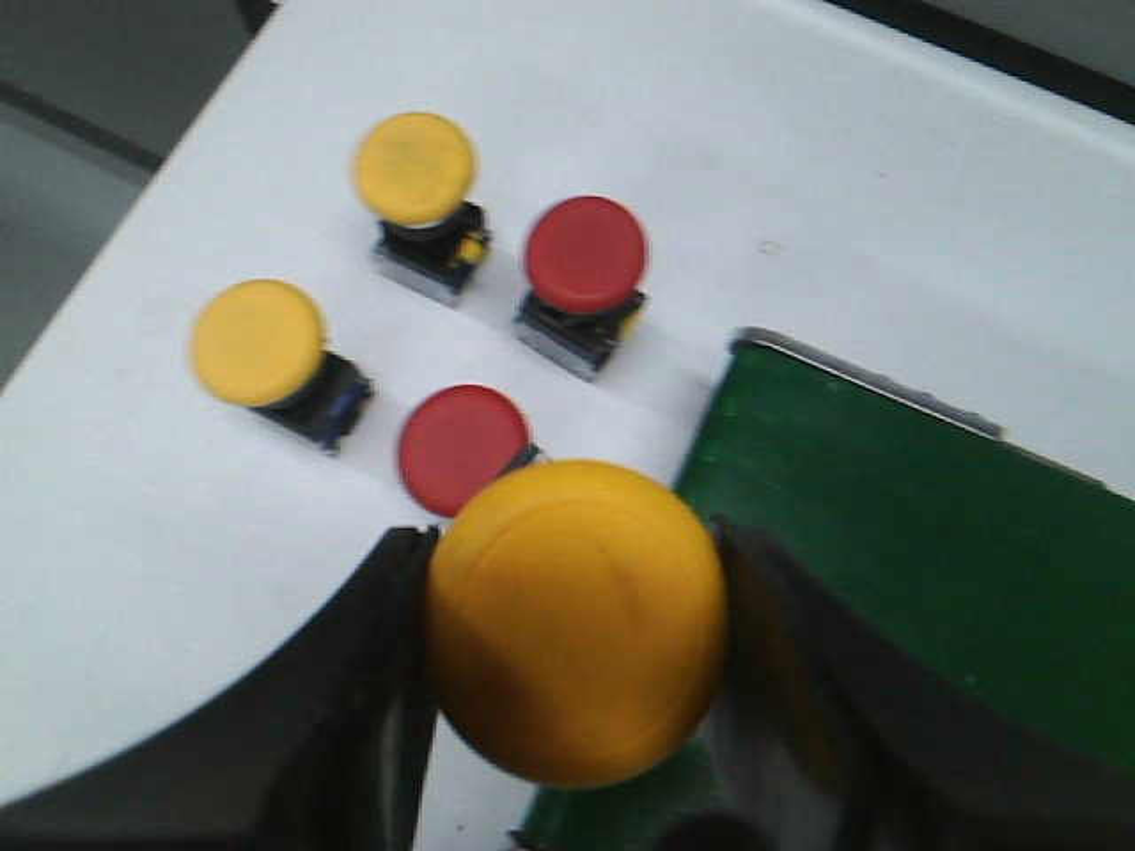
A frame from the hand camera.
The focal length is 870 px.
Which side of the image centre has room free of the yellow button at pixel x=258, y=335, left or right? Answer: Right
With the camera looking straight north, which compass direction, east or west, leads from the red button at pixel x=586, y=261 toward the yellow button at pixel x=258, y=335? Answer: West
